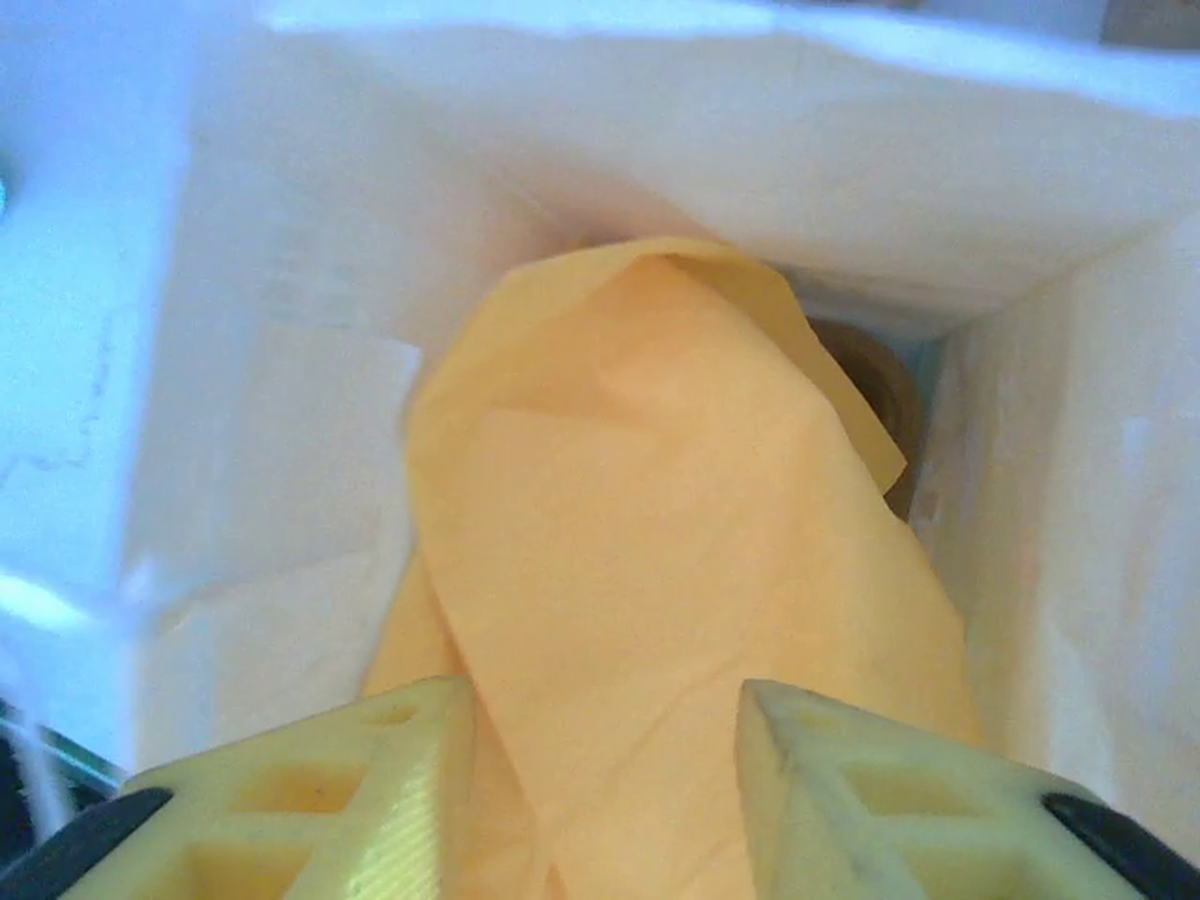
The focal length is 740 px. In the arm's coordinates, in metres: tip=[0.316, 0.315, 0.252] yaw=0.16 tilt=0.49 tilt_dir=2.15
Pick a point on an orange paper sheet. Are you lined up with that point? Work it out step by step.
Orange paper sheet: at (657, 582)
Where the gripper would land: (665, 606)
Gap right in the picture ≈ -0.001 m
Gap up in the picture ≈ 0.005 m
Picture right, in the arm's axes = (cos(yaw), sin(yaw)) = (cos(0.16), sin(0.16)) = (0.987, 0.159)
Picture up, in the arm's axes = (-sin(yaw), cos(yaw)) = (-0.159, 0.987)
Move = gap right × picture right + gap up × picture up = -0.001 × (0.987, 0.159) + 0.005 × (-0.159, 0.987) = (-0.002, 0.005) m
Goal = tip + move = (0.316, 0.315) + (-0.002, 0.005) = (0.314, 0.320) m
Distance to move = √((-0.002)² + 0.005²) = 0.005 m
Lined up (within 0.02 m)? 0.005 < 0.02, so yes
